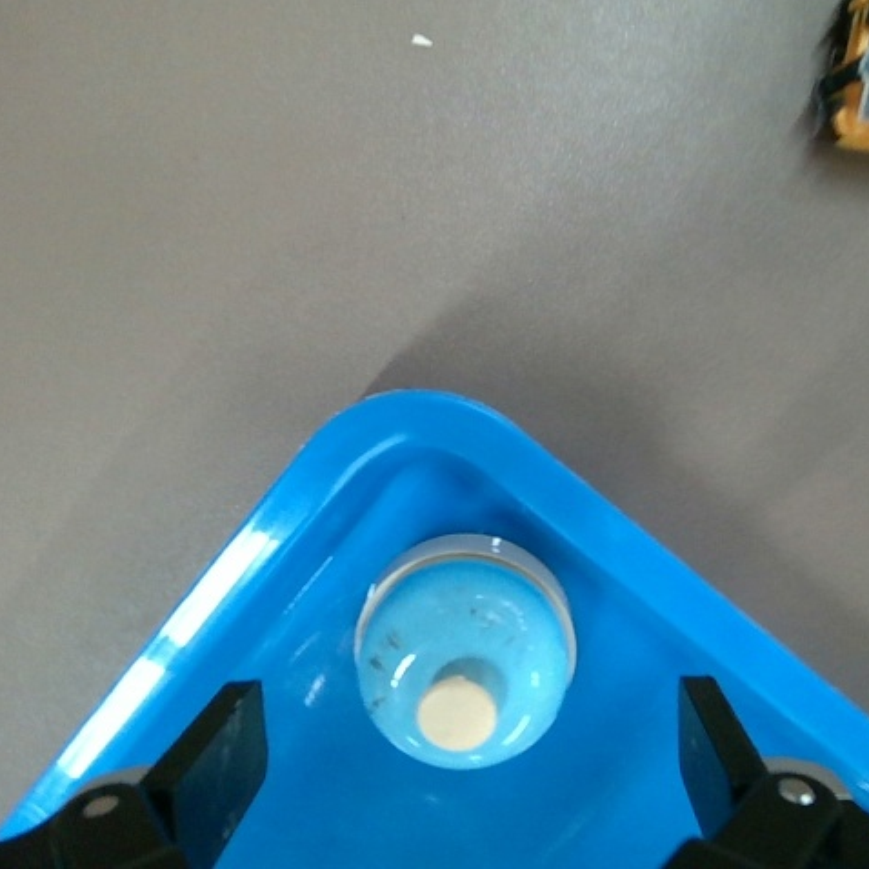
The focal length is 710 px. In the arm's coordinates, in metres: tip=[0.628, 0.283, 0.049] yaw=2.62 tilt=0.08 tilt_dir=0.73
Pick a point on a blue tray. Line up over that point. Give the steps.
Blue tray: at (409, 468)
Spot straight below the gripper: (475, 659)
Gap right in the image ≈ -0.019 m
Gap up in the image ≈ 0.043 m
Image right, in the arm's axes = (cos(yaw), sin(yaw)) = (cos(2.62), sin(2.62)) = (-0.867, 0.498)
Image up, in the arm's axes = (-sin(yaw), cos(yaw)) = (-0.498, -0.867)
Move = gap right · image right + gap up · image up = -0.019 · (-0.867, 0.498) + 0.043 · (-0.498, -0.867) = (-0.005, -0.047) m
New position = tip + move = (0.628, 0.283) + (-0.005, -0.047) = (0.623, 0.236) m
Distance to move = √((-0.005)² + (-0.047)²) = 0.047 m
Already lined up (within 0.02 m)? 0.047 ≥ 0.02, so no
